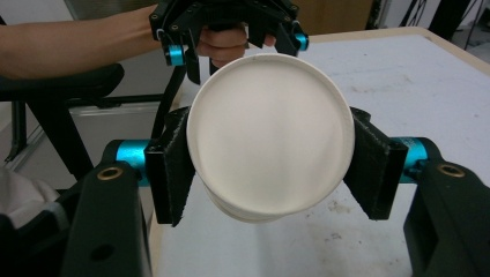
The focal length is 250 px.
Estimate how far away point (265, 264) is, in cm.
21.6
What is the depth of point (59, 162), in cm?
121.5
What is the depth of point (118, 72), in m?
0.42
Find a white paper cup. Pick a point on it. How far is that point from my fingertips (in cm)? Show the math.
Where the fingertips would meet: pixel (264, 152), depth ≈ 11.2 cm
White paper cup: pixel (271, 124), depth ≈ 9.4 cm
Forward = object depth - fingertip depth = 9.4 - 11.2 = -1.8 cm
Right of the fingertips ≈ 0.1 cm
Down from the fingertips ≈ -1.2 cm
Total distance = sqrt(forward^2 + right^2 + down^2) = sqrt((-1.8)^2 + 0.1^2 + (-1.2)^2) = 2.2 cm
